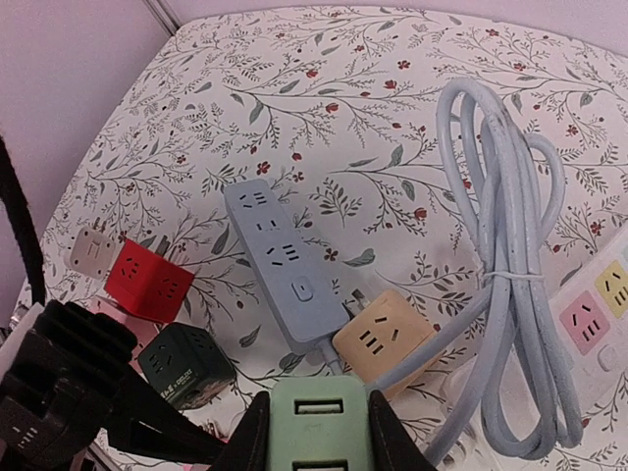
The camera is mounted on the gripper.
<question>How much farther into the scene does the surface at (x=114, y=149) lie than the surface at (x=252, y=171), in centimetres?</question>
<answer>11.0</answer>
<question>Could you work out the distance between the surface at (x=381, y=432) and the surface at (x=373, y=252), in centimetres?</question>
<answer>22.3</answer>
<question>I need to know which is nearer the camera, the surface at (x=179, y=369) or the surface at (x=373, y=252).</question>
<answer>surface at (x=179, y=369)</answer>
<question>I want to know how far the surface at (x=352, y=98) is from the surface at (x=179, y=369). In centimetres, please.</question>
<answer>32.8</answer>
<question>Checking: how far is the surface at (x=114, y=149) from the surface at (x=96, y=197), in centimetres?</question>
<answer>8.9</answer>
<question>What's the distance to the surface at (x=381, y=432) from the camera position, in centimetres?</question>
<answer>6.9</answer>
